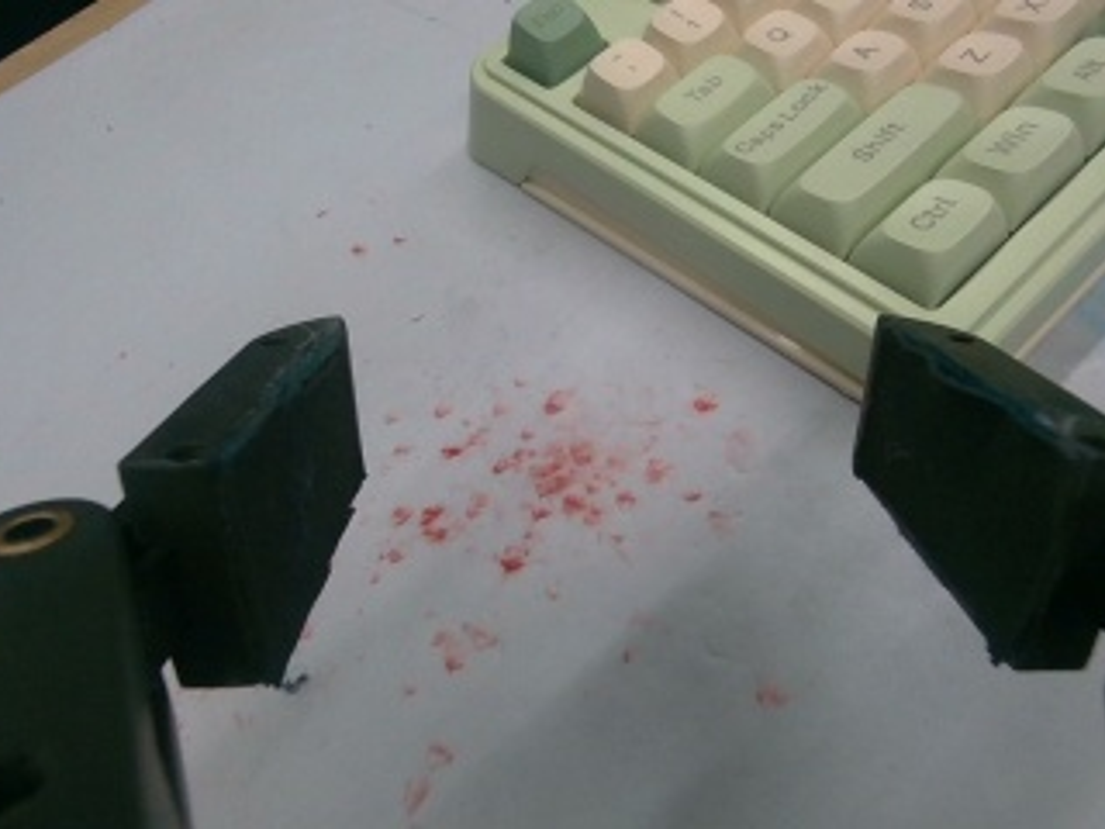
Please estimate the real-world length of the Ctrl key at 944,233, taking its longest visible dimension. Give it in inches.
close to 0.9 in

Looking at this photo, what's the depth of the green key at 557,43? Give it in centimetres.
The camera is 17.4 cm from the green key at 557,43.

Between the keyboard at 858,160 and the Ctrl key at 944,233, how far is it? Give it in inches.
My estimate is 0.9 in.

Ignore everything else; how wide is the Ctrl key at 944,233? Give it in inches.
Close to 0.6 in.

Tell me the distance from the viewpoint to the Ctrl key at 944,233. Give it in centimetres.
It's about 12.8 cm away.

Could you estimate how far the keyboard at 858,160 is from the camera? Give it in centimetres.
Roughly 14.0 cm.

